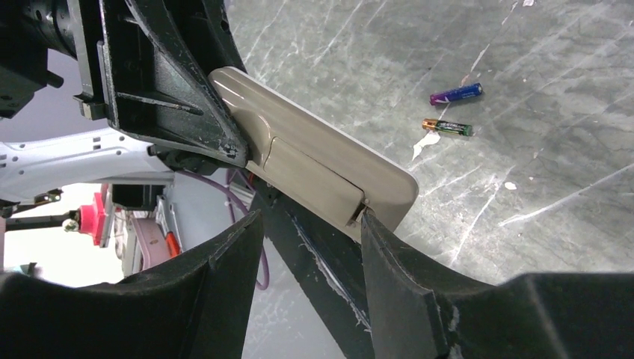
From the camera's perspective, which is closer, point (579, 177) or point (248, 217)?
point (248, 217)

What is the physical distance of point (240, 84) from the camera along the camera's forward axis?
0.174 meters

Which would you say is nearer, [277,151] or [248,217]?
[248,217]

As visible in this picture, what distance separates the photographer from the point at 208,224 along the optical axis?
62.6cm

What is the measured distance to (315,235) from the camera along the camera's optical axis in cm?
40.7

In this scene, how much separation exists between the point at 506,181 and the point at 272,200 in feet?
1.003

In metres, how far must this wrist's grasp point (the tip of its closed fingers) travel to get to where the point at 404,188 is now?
0.046

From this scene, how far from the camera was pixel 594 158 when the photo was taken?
0.216 metres

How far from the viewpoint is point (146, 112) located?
188mm

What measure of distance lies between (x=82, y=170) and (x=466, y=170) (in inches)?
17.16

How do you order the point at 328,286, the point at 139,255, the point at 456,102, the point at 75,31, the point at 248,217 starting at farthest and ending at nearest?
the point at 139,255
the point at 328,286
the point at 456,102
the point at 75,31
the point at 248,217

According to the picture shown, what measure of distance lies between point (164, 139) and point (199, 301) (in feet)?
0.448

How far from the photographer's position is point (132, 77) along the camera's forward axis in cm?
17.8

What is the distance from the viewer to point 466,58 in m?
0.282

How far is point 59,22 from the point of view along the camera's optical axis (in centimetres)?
18.8

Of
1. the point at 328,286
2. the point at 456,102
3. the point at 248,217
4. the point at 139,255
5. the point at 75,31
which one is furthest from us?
the point at 139,255

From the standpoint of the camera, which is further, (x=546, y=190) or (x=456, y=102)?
(x=456, y=102)

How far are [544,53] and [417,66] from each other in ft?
0.351

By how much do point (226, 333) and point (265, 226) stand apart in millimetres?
393

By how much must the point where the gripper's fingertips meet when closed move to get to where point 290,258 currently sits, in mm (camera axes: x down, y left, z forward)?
(89, 38, 285)

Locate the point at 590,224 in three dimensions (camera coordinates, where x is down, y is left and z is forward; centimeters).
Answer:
(3.1, -18.0, 21.6)

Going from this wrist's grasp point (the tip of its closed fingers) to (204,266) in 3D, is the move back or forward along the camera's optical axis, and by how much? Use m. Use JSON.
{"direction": "back", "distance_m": 0.066}

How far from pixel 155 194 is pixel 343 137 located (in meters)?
0.774

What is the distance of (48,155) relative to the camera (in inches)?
15.07

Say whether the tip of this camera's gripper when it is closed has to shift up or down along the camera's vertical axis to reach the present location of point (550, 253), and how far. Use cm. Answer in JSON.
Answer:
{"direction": "down", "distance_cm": 3.6}

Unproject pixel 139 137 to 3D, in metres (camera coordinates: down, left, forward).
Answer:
(-0.023, 0.105, 0.185)

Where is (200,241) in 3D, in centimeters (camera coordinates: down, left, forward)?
(12.8, 24.5, 64.9)
